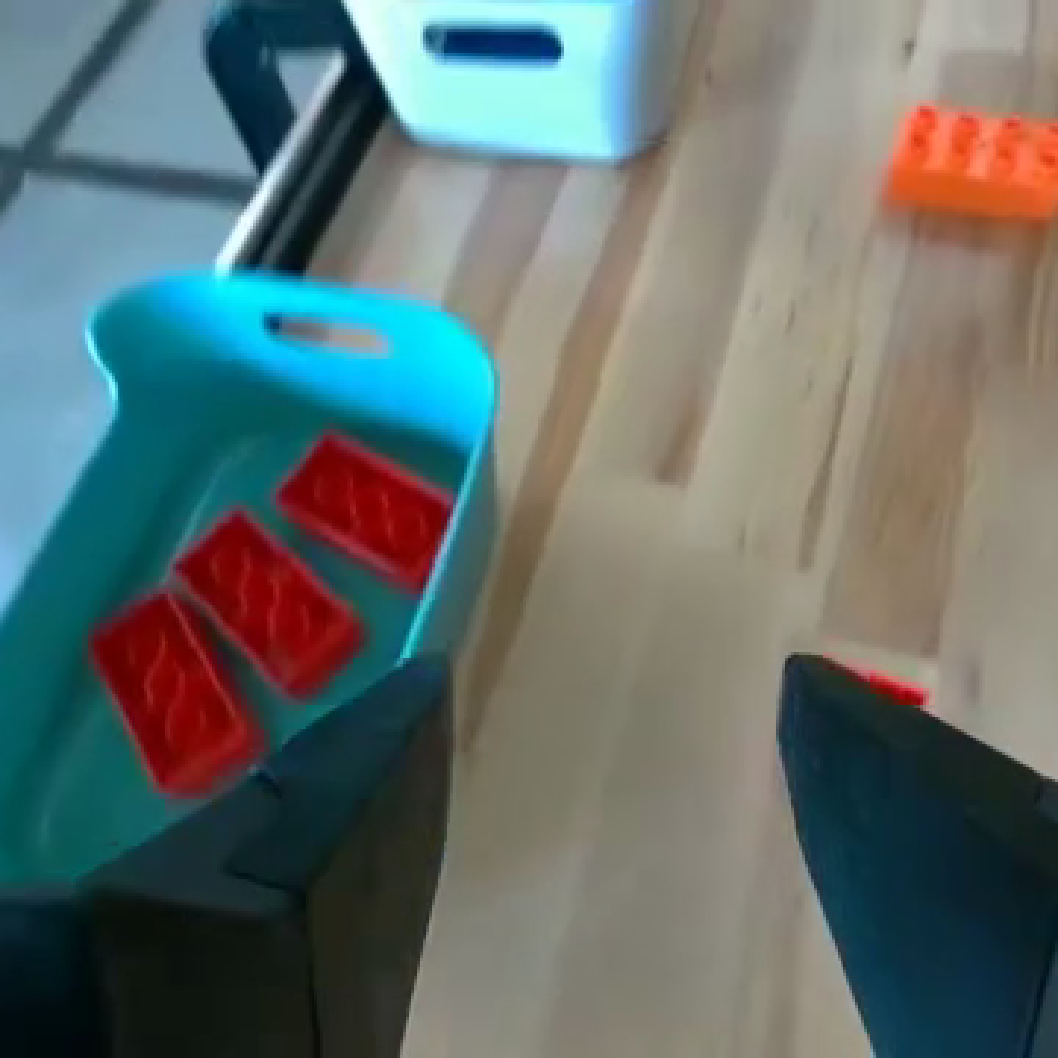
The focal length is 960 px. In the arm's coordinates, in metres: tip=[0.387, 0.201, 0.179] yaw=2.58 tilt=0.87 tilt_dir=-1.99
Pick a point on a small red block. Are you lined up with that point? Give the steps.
Small red block: pixel (354, 498)
Where the gripper would land, going straight down: (694, 923)
Offset right in the picture ≈ -0.104 m
Offset up in the picture ≈ 0.134 m
Picture right, in the arm's axes = (cos(yaw), sin(yaw)) = (cos(2.58), sin(2.58)) = (-0.846, 0.533)
Picture up, in the arm's axes = (-sin(yaw), cos(yaw)) = (-0.533, -0.846)
Move = offset right * picture right + offset up * picture up = -0.104 * (-0.846, 0.533) + 0.134 * (-0.533, -0.846) = (0.017, -0.169) m
Goal = tip + move = (0.387, 0.201) + (0.017, -0.169) = (0.404, 0.032) m
Distance to move = sqrt(0.017^2 + (-0.169)^2) = 0.170 m
Lined up (within 0.02 m)? 0.170 >= 0.02, so no
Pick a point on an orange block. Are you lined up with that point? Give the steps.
Orange block: pixel (983, 163)
Where the gripper would land, going straight down: (694, 923)
Offset right in the picture ≈ 0.128 m
Offset up in the picture ≈ 0.260 m
Picture right, in the arm's axes = (cos(yaw), sin(yaw)) = (cos(2.58), sin(2.58)) = (-0.846, 0.533)
Picture up, in the arm's axes = (-sin(yaw), cos(yaw)) = (-0.533, -0.846)
Move = offset right * picture right + offset up * picture up = 0.128 * (-0.846, 0.533) + 0.260 * (-0.533, -0.846) = (-0.247, -0.152) m
Goal = tip + move = (0.387, 0.201) + (-0.247, -0.152) = (0.140, 0.049) m
Distance to move = sqrt((-0.247)^2 + (-0.152)^2) = 0.290 m
Lined up (within 0.02 m)? 0.290 >= 0.02, so no
